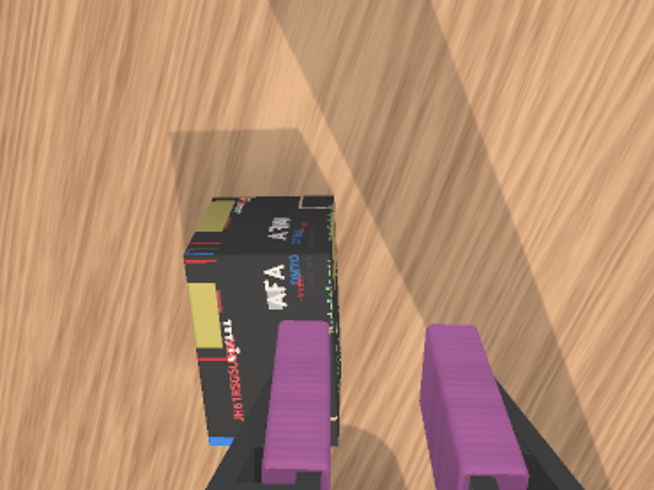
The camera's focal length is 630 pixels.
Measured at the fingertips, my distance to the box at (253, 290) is 14.7cm.
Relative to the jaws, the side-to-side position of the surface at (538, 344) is 10.0cm to the right.
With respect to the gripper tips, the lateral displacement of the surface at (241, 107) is 4.8cm to the left.
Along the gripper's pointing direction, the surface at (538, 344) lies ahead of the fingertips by 17.6cm.
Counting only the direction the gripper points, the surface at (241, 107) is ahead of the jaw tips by 18.3cm.
